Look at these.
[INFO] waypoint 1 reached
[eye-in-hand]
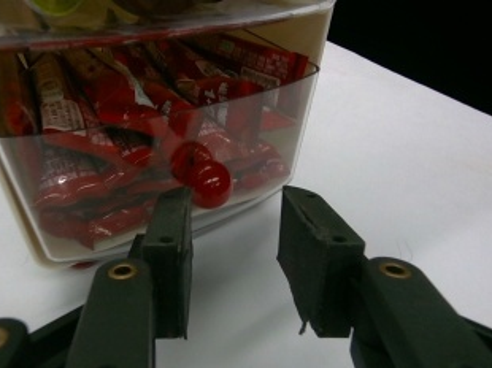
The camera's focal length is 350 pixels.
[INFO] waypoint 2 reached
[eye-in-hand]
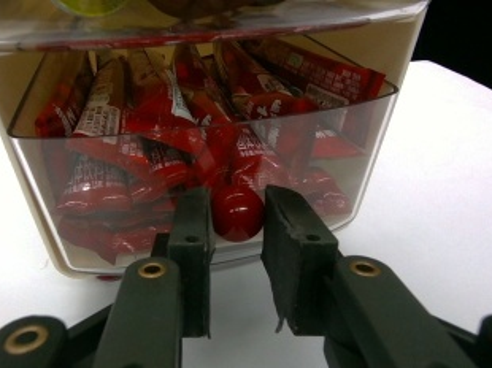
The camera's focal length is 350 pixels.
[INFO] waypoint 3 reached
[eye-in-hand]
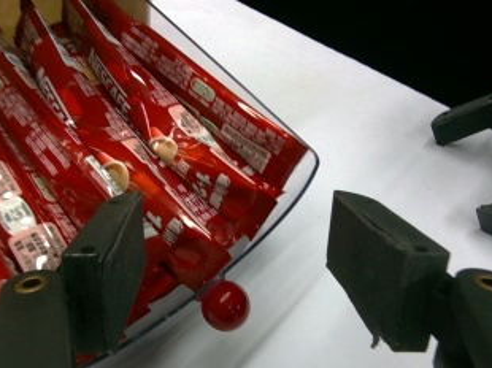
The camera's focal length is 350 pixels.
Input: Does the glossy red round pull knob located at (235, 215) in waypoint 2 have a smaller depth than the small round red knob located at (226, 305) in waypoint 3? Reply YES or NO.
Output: YES.
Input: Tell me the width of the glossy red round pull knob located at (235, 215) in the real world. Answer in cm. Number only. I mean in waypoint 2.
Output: 1.3
